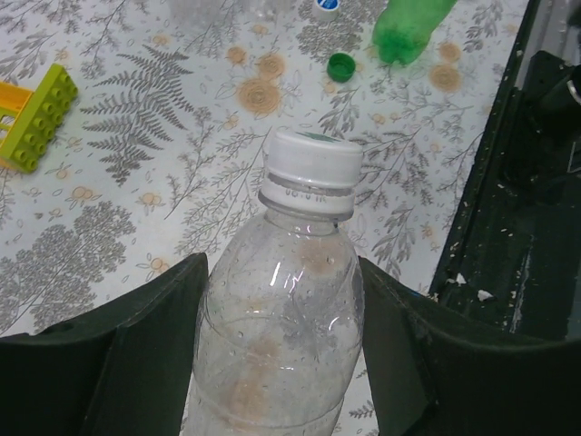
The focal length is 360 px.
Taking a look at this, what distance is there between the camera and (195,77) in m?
0.365

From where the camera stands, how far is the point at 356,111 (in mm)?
380

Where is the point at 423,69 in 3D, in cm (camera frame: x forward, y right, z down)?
(41.1, 16.3, -17.7)

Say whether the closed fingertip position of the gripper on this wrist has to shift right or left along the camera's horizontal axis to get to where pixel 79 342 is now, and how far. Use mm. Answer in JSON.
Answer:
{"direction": "left", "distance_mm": 33}

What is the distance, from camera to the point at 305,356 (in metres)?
0.110

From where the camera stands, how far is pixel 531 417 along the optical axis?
0.048 metres

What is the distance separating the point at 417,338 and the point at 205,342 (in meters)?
0.069

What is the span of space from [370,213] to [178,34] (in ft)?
0.909

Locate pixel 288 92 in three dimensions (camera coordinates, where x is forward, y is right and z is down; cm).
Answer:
(37.5, 0.5, -13.6)

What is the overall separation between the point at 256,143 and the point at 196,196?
0.080m

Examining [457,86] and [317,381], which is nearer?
[317,381]

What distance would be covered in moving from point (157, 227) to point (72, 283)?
0.081 metres

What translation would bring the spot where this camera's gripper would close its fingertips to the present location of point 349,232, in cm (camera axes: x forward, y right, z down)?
(18.9, 6.4, -0.7)

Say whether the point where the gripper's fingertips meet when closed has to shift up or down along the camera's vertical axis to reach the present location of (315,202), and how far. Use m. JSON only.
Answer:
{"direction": "up", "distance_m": 0.024}

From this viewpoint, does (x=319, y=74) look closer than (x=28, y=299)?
No

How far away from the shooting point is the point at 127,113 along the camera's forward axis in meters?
0.343

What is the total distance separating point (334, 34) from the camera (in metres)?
0.408

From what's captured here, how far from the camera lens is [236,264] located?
114 millimetres

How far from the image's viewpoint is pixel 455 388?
0.202 feet

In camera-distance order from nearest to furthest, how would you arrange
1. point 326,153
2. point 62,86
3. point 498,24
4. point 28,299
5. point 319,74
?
1. point 326,153
2. point 28,299
3. point 62,86
4. point 319,74
5. point 498,24

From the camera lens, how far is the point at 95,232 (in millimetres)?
306

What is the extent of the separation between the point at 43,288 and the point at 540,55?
0.597 metres

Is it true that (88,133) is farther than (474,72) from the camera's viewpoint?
No

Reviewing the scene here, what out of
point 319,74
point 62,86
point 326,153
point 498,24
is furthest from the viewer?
point 498,24

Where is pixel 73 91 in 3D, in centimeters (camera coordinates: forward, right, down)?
(33.3, -19.8, -12.3)

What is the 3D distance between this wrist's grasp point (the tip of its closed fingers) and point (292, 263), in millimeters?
42

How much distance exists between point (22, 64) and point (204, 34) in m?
0.180
